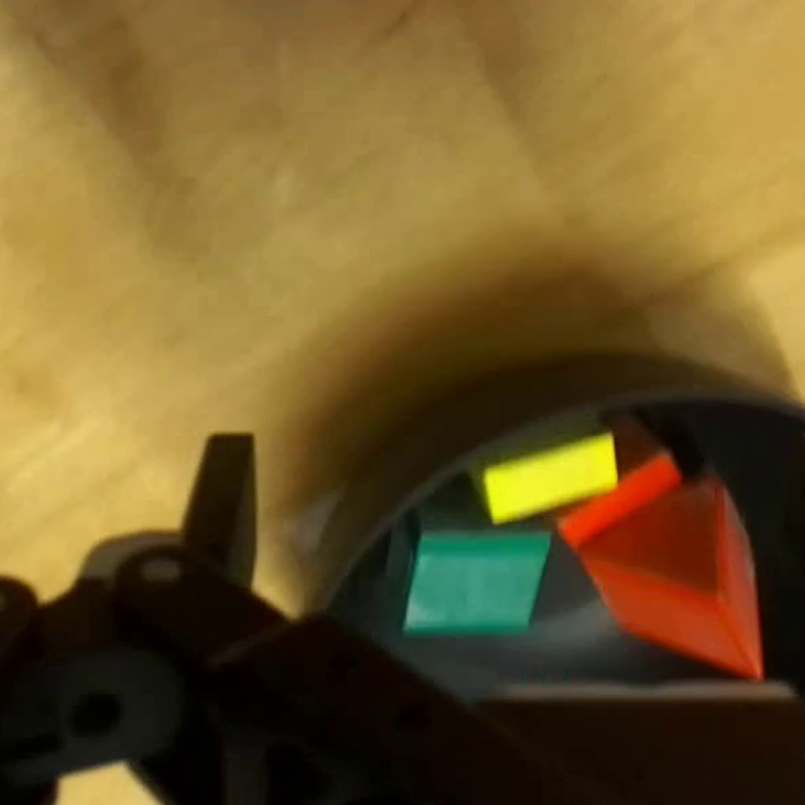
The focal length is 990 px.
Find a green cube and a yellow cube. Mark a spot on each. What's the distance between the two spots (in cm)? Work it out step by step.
Green cube: pixel (475, 581), depth ≈ 28.7 cm
Yellow cube: pixel (549, 479), depth ≈ 26.9 cm
Gap across the image ≈ 3.6 cm
Depth gap = 28.7 - 26.9 = 1.8 cm
Total distance = √(gap across the image² + depth gap²) = √(3.6² + 1.8²) = 4.0 cm
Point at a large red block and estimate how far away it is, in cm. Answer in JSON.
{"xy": [682, 577], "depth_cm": 26.8}
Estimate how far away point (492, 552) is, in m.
0.284
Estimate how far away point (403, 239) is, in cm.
26.2
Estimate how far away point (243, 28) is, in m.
0.228
